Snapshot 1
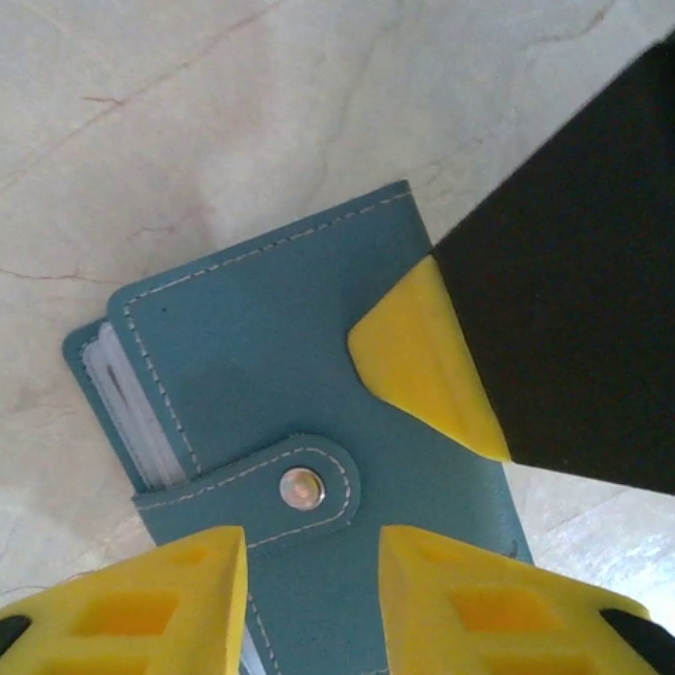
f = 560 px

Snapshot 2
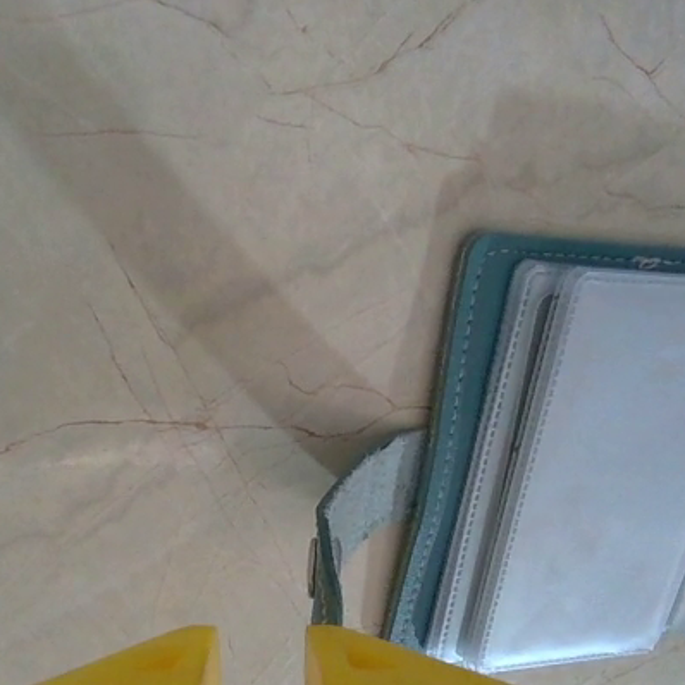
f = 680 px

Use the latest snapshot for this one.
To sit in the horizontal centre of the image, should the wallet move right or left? Left.
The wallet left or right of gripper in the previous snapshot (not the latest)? Left.
